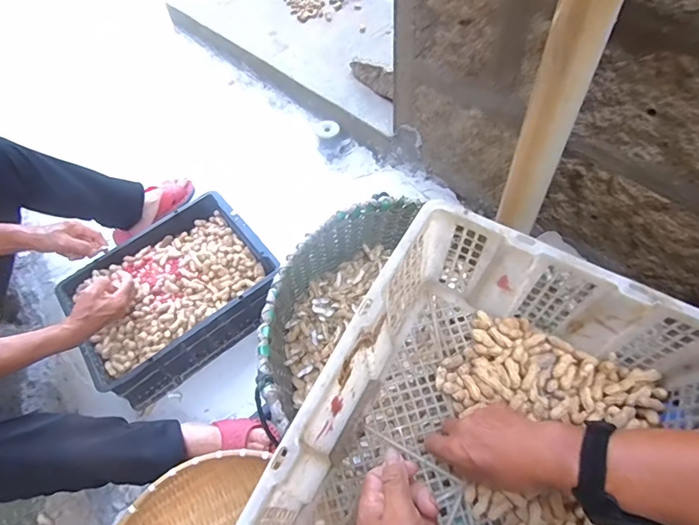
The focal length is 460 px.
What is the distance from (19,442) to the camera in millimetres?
580

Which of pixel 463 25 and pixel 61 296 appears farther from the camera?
pixel 61 296

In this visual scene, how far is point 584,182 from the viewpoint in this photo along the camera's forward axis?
0.833 m

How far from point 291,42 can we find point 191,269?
889mm

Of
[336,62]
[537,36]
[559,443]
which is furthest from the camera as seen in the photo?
[336,62]

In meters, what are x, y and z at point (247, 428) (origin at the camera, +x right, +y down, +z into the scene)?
(-0.175, 0.284, 0.779)

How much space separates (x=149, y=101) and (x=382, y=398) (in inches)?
57.34

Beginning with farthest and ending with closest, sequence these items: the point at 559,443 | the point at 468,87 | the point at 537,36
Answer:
the point at 468,87
the point at 537,36
the point at 559,443

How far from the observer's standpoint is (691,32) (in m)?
0.570

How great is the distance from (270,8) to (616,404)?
5.297ft

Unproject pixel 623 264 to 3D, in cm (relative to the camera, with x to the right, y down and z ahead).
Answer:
(53.5, 0.4, 88.9)

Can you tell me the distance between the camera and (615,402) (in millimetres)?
543

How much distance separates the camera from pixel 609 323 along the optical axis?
0.516 metres

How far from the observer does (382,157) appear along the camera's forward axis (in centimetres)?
121.2

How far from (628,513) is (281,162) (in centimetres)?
115.8

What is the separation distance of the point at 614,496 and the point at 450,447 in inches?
5.91

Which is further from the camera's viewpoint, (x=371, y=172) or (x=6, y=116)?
(x=6, y=116)

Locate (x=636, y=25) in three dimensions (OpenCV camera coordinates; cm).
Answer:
(38.9, -32.1, 61.8)

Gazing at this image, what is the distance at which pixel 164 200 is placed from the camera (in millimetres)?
1204

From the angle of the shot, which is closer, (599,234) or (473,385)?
(473,385)

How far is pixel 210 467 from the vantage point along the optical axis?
74.1cm

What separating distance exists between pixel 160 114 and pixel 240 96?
31.4cm

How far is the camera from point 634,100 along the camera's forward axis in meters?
0.689
